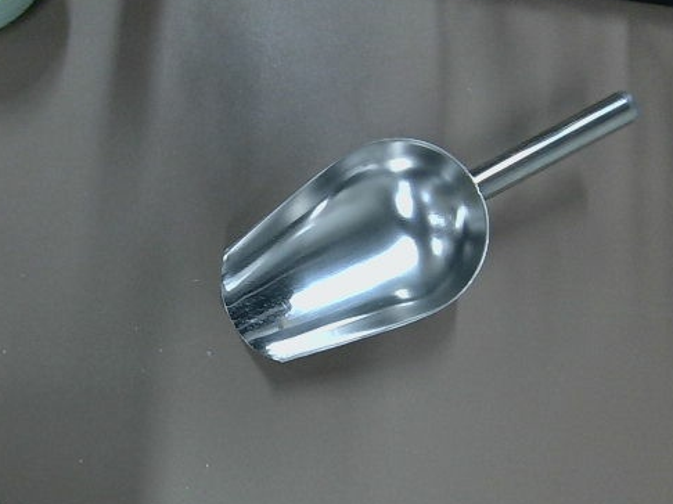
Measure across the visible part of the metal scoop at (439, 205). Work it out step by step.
True size ~ 23.9 cm
Edges: (235, 324), (628, 96)
Apparent size = sqrt((628 - 235)**2 + (324 - 96)**2) = 454 px
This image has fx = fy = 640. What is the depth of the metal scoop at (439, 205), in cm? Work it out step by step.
Depth = focal length * true size / apparent size = 640 * 23.9 / 454 = 33.7 cm
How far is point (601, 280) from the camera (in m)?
0.379
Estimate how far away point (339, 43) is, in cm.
38.8
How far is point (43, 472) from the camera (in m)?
0.355
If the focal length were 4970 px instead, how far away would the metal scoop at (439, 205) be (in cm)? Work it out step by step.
Depth = focal length * true size / apparent size = 4970 * 23.9 / 454 = 261.6 cm
